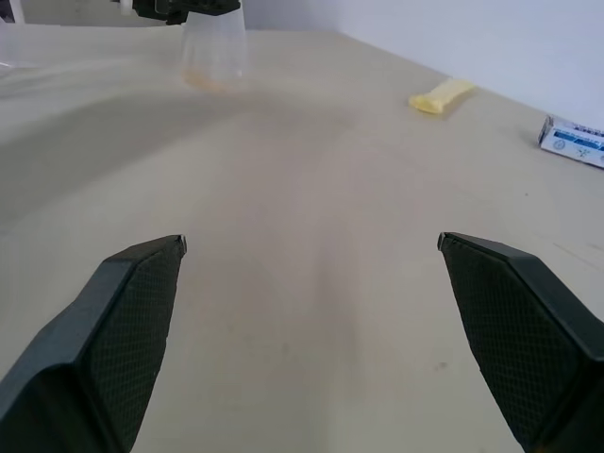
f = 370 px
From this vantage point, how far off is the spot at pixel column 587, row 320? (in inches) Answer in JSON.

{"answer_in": 2.4}

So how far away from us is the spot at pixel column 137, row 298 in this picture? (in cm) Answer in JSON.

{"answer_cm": 7.1}

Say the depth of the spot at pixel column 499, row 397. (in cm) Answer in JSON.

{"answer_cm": 7.5}

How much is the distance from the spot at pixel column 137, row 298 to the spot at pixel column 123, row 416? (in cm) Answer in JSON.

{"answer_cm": 2.0}

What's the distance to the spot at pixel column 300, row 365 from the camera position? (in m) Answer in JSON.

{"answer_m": 0.174}

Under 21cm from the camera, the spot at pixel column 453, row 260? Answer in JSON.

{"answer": true}

